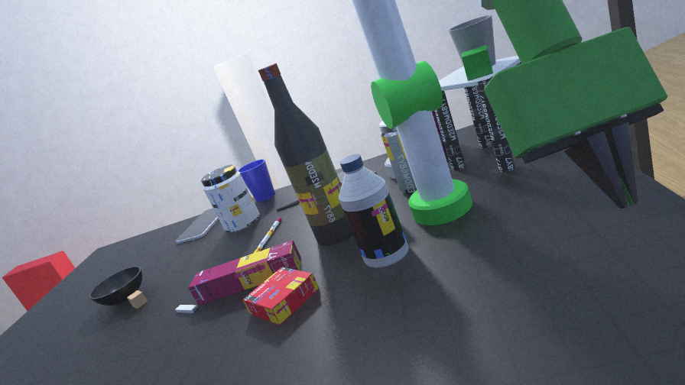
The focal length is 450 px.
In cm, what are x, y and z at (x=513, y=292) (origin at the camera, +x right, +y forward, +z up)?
(18.8, 49.7, -10.9)

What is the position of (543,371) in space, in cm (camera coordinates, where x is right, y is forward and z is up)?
(17.5, 39.4, -15.6)

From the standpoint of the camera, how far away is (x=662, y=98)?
0.301 m

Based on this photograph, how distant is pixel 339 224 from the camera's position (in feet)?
2.443

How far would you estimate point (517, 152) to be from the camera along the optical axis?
311mm

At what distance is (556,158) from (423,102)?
0.906 ft

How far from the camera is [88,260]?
1.185m

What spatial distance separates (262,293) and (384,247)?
18.4cm

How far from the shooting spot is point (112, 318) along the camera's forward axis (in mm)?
807

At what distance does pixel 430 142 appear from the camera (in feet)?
2.151

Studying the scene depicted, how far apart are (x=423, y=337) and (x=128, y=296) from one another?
1.981ft

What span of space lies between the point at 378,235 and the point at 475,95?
0.397 metres

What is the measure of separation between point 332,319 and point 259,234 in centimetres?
38.4

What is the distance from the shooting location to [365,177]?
1.995 feet

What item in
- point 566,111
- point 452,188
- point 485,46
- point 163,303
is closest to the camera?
point 566,111

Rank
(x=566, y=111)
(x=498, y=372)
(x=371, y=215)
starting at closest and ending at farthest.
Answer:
(x=566, y=111) < (x=498, y=372) < (x=371, y=215)

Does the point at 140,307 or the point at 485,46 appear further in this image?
the point at 140,307

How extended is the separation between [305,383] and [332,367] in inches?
1.31

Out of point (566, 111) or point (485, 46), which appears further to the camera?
point (485, 46)

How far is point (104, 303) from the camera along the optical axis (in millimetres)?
830

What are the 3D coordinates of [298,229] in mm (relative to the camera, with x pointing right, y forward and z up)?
(-84, 867, -71)

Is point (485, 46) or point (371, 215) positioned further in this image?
point (485, 46)

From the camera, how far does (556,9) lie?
306 mm
